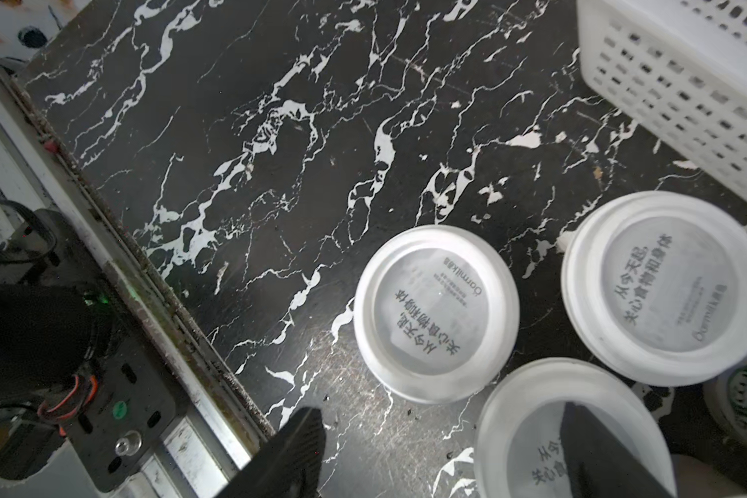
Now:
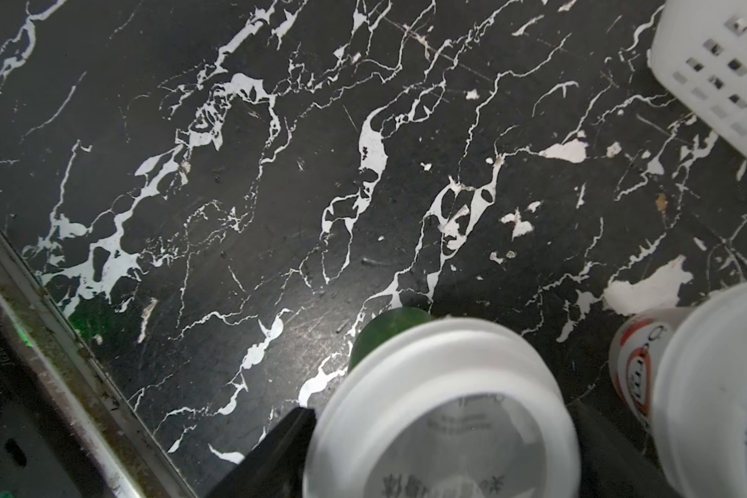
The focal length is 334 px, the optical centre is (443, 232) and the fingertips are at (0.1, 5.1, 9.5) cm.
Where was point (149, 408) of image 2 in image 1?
[221, 342]
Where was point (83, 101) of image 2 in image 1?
[178, 126]
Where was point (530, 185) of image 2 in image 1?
[499, 166]
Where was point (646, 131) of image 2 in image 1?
[584, 122]
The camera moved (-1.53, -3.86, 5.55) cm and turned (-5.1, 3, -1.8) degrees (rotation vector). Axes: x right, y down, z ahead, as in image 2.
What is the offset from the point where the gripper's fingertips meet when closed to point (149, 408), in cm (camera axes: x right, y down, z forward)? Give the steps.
Match in image 1: (221, 342)
Lens distortion: small
With the camera's turn undone = (221, 342) rotated by (5.1, -3, 1.8) degrees = (198, 306)
Parallax in y = 306 − 408 = -102 px
Pixels from centre = 306 − 232 = 74 px
Depth = (focal length × move down − pixels from centre × move ahead) ÷ parallax = (334 × (-3.86) − 74 × 5.55) ÷ (-102) = (-1289.24 − 410.7) ÷ (-102) = -1699.94 ÷ (-102) = 16.7 cm
Right of the camera ≈ -14.7 cm
Down from the camera ≈ 8.2 cm
From the fingertips = (right, down, depth) − fingertips = (-14.7, 8.2, 16.7) − (0.1, 5.1, 9.5) = (-14.8, 3.1, 7.2) cm
Between the fingers? no
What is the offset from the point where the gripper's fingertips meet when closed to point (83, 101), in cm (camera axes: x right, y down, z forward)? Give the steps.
Match in image 1: (178, 126)
Lens distortion: small
With the camera's turn undone = (178, 126) rotated by (5.1, -3, 1.8) degrees = (142, 77)
Parallax in x = 142 − 83 = 59 px
Pixels from centre = 142 − 443 = -301 px
Depth = (focal length × move right − pixels from centre × move ahead) ÷ parallax = (334 × (-1.53) − (-301) × 5.55) ÷ 59 = (-511.02 − (-1670.55)) ÷ 59 = 1159.53 ÷ 59 = 19.7 cm
Right of the camera ≈ -21.3 cm
Down from the camera ≈ -7.3 cm
From the fingertips = (right, down, depth) − fingertips = (-21.3, -7.3, 19.7) − (0.1, 5.1, 9.5) = (-21.4, -12.4, 10.2) cm
Between the fingers? no
